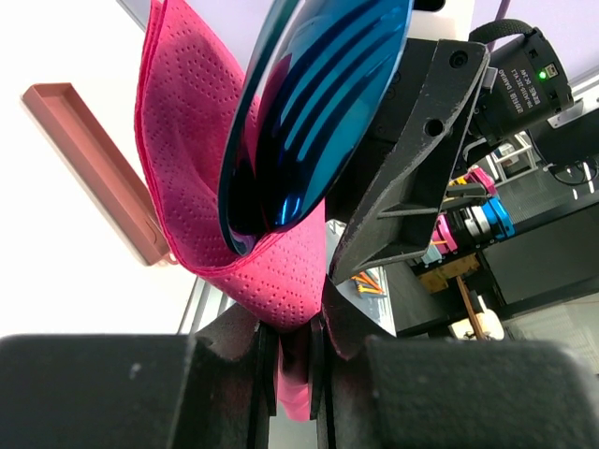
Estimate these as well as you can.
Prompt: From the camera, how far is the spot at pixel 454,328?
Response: About 332.7 cm

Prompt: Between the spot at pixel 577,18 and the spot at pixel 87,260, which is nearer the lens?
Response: The spot at pixel 87,260

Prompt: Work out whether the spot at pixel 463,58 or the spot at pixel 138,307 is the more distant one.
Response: The spot at pixel 138,307

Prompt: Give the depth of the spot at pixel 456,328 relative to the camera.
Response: About 331.2 cm

